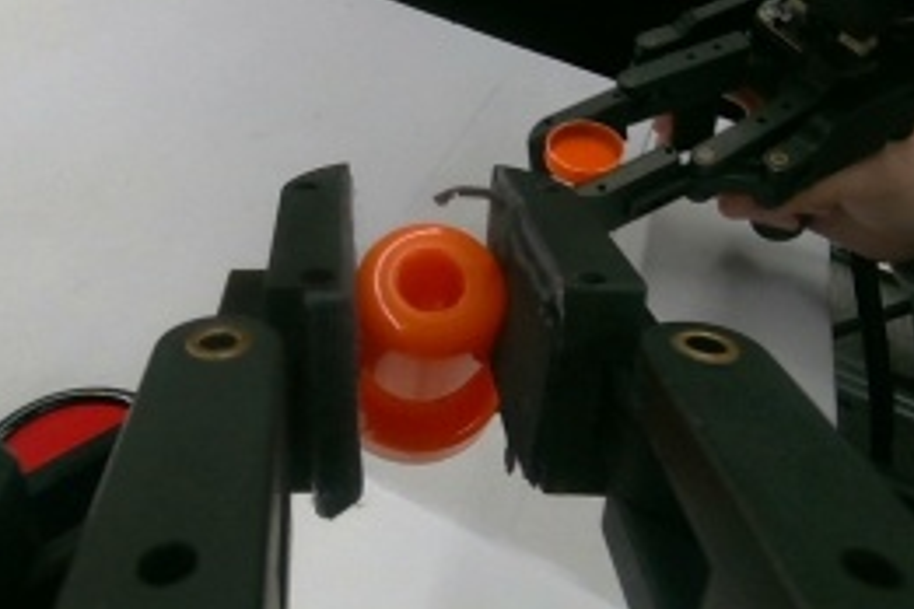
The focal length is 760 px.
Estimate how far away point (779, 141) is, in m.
0.254
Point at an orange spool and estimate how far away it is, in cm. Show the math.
Location: (432, 295)
Edge pixels: (430, 225), (430, 460)
Size in pixels = 460 − 225 = 235 px
Physical size ≈ 3.1 cm
Depth = focal length × physical size / size in pixels = 760 × 3.1 / 235 = 10.0 cm
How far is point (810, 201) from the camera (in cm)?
27.8
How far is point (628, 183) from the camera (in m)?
0.253
